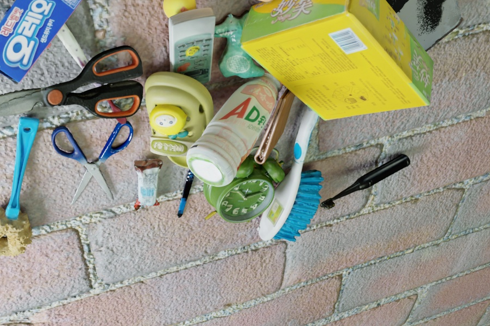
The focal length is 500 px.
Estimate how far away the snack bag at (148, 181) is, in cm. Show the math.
Edge pixels: (148, 158), (148, 206)
True size ≈ 7.5 cm
Apparent size = 206 − 158 = 48 px
Depth = focal length × true size / apparent size = 500 × 7.5 / 48 = 78.1 cm
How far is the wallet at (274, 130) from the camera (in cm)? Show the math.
Edge pixels: (290, 91), (260, 164)
True size ≈ 11.8 cm
Apparent size = √((290 − 260)² + (164 − 91)²) = 79 px
Depth = focal length × true size / apparent size = 500 × 11.8 / 79 = 74.7 cm
